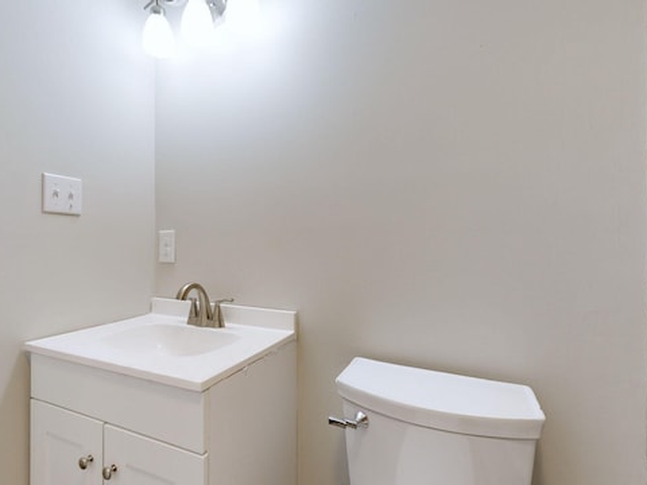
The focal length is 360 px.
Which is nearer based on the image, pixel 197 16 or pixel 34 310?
pixel 34 310

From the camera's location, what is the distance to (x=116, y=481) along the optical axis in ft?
2.62

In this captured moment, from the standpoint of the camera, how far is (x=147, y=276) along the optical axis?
52.1 inches

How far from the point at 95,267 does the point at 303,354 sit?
2.48ft

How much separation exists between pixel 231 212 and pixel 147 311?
0.52 meters

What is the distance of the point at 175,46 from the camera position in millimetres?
1300

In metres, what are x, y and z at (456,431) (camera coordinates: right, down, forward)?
(0.26, 0.37, 0.74)

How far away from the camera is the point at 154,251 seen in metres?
1.35

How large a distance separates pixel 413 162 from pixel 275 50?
60 centimetres

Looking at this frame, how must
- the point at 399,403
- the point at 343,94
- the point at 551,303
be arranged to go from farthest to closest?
the point at 343,94
the point at 551,303
the point at 399,403

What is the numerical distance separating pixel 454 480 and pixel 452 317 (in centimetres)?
38

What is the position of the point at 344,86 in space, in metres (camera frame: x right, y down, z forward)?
(0.06, -0.47, 1.11)

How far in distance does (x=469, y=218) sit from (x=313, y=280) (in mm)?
472

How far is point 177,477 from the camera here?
0.74 meters

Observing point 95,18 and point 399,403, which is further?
point 95,18

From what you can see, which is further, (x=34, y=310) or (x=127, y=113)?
(x=127, y=113)

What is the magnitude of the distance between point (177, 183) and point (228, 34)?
56 cm

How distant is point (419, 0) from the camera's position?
3.40 feet

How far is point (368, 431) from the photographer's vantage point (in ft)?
2.70

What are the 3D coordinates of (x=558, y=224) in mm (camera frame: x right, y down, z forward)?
(549, -43, 920)

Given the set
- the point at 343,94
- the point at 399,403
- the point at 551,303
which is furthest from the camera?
the point at 343,94

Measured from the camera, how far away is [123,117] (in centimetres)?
123

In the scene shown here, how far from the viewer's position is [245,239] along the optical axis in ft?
3.98
